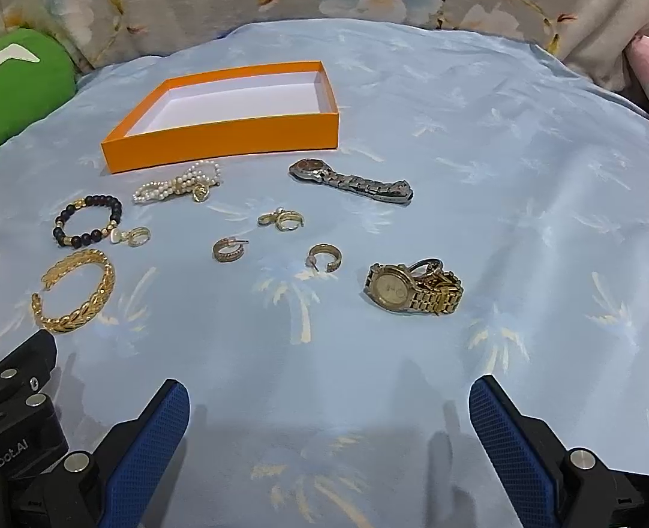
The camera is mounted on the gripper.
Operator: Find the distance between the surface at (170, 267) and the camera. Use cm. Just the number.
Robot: 19.9
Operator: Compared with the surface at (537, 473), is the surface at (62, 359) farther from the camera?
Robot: Yep.
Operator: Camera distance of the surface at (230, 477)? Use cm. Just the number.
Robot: 11.6
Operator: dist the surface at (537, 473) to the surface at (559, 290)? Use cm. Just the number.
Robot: 14.3
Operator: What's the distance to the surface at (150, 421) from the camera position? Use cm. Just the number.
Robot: 8.5
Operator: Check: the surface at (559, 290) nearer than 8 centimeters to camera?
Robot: Nope.
